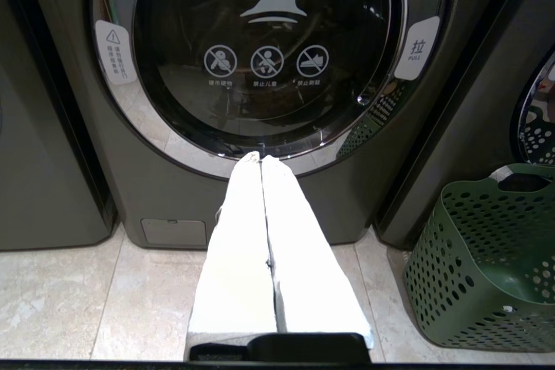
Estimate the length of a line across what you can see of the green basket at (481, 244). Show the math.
Real span: about 36.2 cm
Edges: (481, 180), (481, 349)
Span in the image = 349 - 180 = 169 px
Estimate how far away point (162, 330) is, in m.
0.797
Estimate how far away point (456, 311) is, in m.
0.645
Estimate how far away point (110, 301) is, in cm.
84.1
